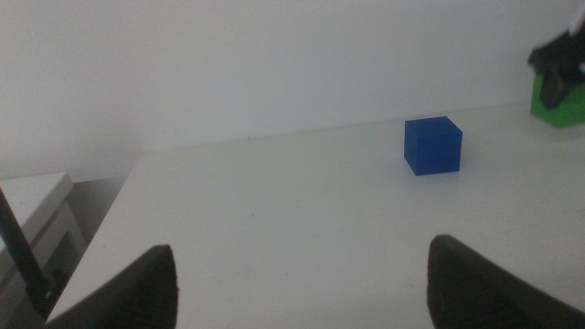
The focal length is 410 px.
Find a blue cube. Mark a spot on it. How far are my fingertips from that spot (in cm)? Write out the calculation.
Where the fingertips would meet: pixel (310, 265), depth ~ 11.9 cm
Blue cube: pixel (433, 136), depth ~ 47.0 cm
Forward = object depth - fingertip depth = 47.0 - 11.9 = 35.1 cm
Right of the fingertips ~ 15.1 cm
Down from the fingertips ~ -6.3 cm
Total distance = sqrt(forward**2 + right**2 + down**2) = sqrt(35.1**2 + 15.1**2 + (-6.3)**2) = 38.7 cm
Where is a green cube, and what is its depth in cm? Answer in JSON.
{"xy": [565, 117], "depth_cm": 48.1}
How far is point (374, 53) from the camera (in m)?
0.609
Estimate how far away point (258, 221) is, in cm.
45.6
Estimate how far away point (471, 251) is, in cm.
10.3
